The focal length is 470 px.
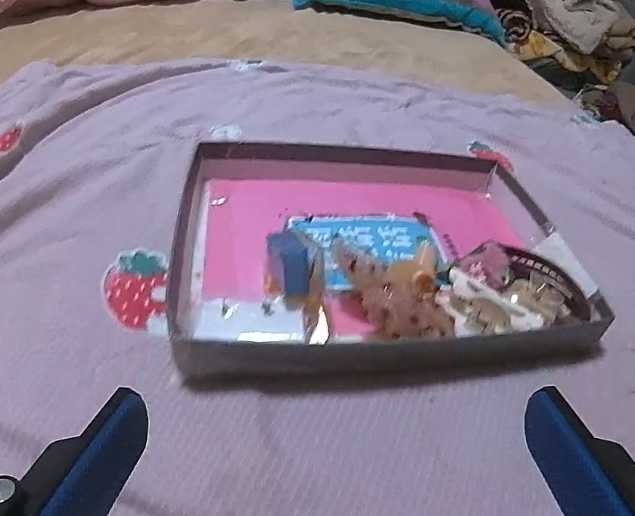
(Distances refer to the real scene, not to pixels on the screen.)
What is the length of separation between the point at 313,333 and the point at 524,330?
13.2cm

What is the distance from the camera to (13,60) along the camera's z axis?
705 mm

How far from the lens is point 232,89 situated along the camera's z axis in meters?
0.564

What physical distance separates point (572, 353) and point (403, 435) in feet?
0.514

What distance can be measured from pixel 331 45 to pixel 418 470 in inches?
32.03

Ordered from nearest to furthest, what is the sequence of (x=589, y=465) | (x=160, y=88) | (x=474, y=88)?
1. (x=589, y=465)
2. (x=160, y=88)
3. (x=474, y=88)

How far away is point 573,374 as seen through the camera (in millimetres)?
290

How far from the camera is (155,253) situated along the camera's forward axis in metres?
0.332

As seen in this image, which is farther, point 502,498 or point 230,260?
point 230,260

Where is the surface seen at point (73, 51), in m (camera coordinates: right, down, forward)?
(-0.457, -0.387, 0.725)

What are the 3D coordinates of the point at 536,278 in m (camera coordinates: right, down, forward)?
(0.163, 0.014, 0.322)

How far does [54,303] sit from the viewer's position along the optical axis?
0.281 metres

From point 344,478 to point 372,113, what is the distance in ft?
1.522

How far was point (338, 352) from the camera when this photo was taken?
0.251m

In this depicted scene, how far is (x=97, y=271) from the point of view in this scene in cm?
30.7

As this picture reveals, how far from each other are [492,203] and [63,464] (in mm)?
456

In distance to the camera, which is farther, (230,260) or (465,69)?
(465,69)

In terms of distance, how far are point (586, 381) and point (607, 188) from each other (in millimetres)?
343

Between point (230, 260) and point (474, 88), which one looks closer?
point (230, 260)

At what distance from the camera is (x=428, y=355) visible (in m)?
0.267

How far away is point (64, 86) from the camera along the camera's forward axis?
20.37 inches

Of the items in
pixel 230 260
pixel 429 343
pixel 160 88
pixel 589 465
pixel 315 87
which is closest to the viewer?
pixel 589 465

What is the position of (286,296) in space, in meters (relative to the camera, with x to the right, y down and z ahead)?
(-0.019, 0.023, 0.278)
